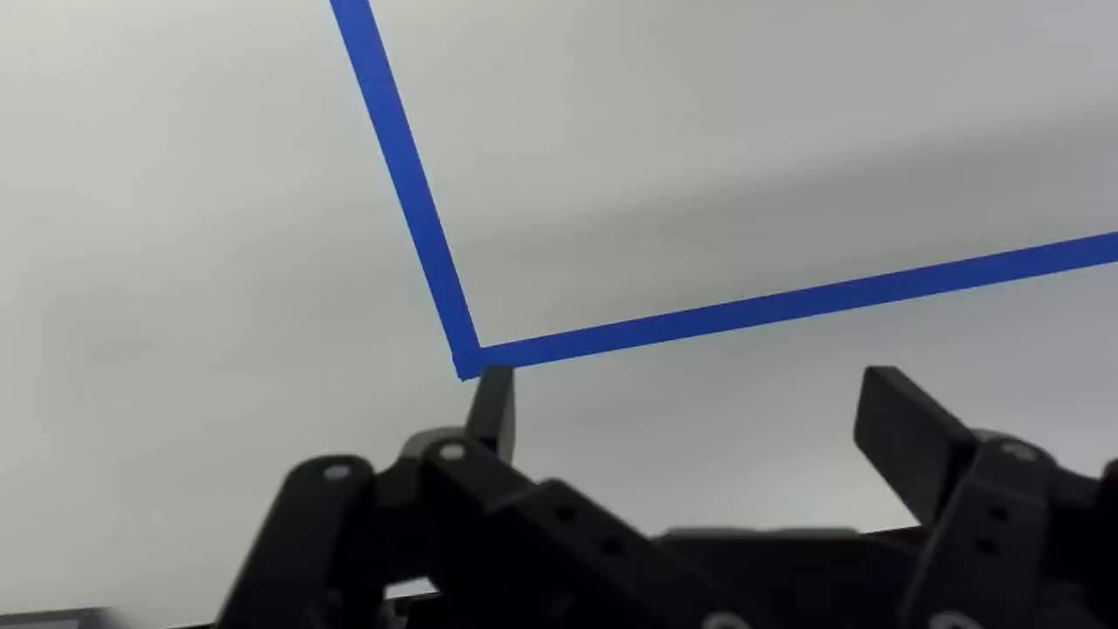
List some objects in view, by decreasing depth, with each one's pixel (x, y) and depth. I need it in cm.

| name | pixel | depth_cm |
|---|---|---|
| blue tape | [1067, 255] | 45.3 |
| blue tape | [357, 24] | 39.7 |

